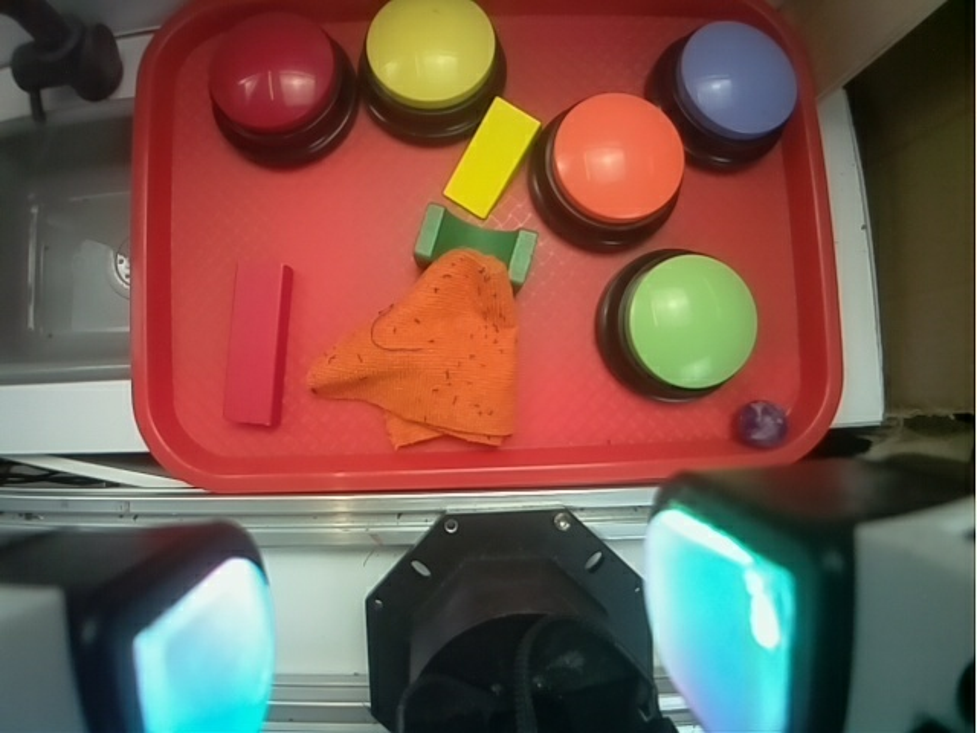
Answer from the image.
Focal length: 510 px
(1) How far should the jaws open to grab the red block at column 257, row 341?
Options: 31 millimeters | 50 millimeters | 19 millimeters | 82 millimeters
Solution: 31 millimeters
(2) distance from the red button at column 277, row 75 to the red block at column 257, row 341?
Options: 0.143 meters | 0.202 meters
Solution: 0.143 meters
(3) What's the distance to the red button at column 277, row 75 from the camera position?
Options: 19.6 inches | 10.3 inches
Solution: 10.3 inches
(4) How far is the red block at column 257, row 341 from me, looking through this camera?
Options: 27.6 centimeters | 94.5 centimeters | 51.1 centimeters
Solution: 27.6 centimeters
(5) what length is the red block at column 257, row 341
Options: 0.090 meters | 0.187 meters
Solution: 0.090 meters
